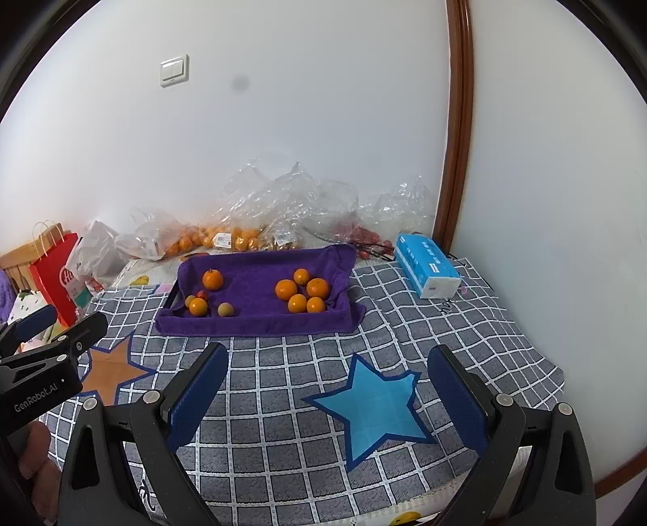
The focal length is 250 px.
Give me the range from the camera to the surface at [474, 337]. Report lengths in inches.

14.7 inches

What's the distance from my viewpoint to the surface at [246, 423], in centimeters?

25.9 centimeters

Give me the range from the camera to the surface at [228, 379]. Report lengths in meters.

0.308 meters

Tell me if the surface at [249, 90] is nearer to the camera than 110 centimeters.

yes

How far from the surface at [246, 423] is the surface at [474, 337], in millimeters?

383 millimeters

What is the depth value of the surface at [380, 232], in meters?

0.636 meters

